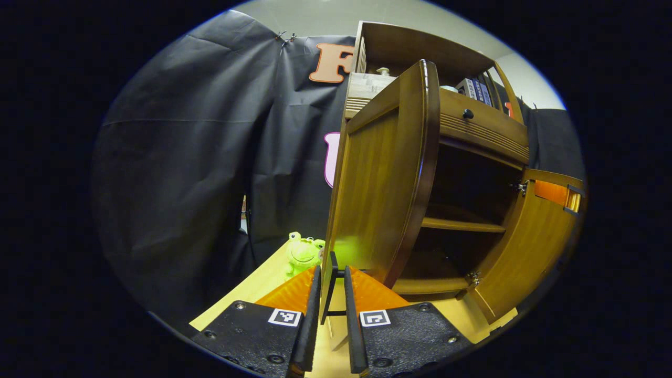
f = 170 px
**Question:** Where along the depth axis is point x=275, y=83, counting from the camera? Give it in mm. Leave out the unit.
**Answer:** 554

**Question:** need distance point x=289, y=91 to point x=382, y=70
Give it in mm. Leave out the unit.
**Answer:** 413

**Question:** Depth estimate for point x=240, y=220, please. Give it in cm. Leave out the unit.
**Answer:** 64.9

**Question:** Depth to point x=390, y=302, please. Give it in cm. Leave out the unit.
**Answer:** 7.9

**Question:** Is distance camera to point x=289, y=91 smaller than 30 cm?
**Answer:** no

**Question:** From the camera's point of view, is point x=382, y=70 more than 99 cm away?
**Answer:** no

